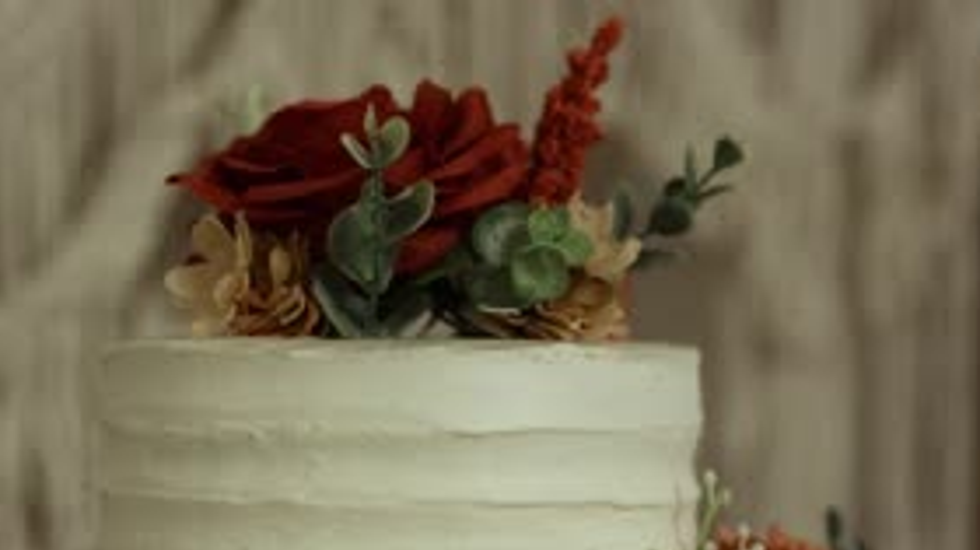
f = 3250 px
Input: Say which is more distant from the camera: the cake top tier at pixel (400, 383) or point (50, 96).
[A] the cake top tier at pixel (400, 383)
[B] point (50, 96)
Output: [B]
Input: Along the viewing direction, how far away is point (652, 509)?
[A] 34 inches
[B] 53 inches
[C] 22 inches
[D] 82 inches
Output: [A]
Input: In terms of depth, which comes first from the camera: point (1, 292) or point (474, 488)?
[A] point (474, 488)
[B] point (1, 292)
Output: [A]
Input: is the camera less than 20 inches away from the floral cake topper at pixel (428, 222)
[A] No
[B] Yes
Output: [A]
